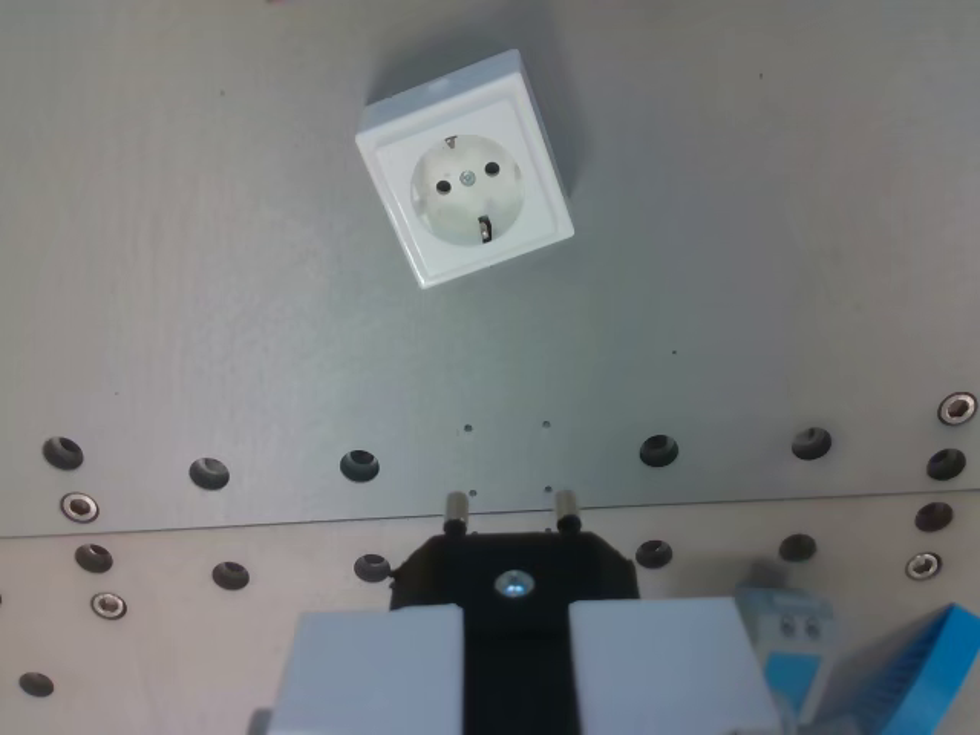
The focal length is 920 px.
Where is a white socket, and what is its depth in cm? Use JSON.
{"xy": [454, 149], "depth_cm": 32.4}
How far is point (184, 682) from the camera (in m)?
0.495
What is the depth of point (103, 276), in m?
0.386
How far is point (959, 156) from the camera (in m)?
0.370
